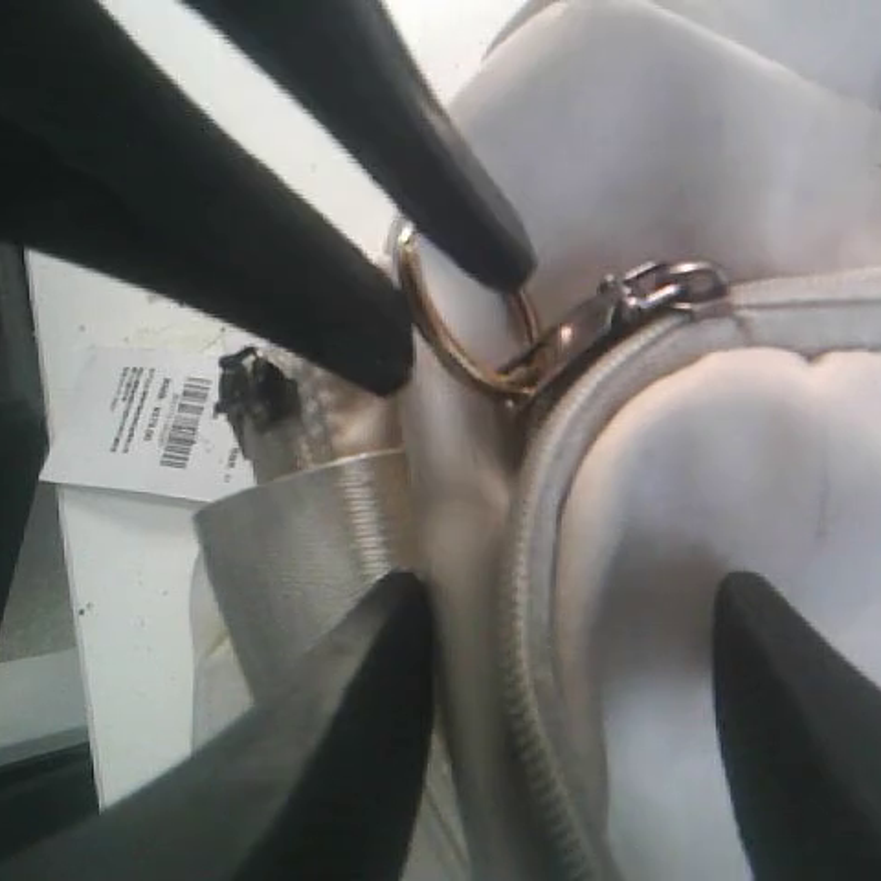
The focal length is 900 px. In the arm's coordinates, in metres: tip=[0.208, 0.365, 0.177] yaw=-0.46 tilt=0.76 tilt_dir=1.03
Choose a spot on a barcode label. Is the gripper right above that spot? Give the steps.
Barcode label: pixel (155, 432)
Spot straight below the gripper: (516, 727)
Error right in the picture ~ -0.119 m
Error up in the picture ~ 0.087 m
Picture right, in the arm's axes = (cos(yaw), sin(yaw)) = (cos(-0.46), sin(-0.46)) = (0.896, -0.444)
Picture up, in the arm's axes = (-sin(yaw), cos(yaw)) = (0.444, 0.896)
Move = error right * picture right + error up * picture up = -0.119 * (0.896, -0.444) + 0.087 * (0.444, 0.896) = (-0.068, 0.131) m
Target = tip + move = (0.208, 0.365) + (-0.068, 0.131) = (0.140, 0.496) m
Distance to move = sqrt((-0.068)**2 + 0.131**2) = 0.148 m
Lined up (within 0.02 m)? 0.148 >= 0.02, so no
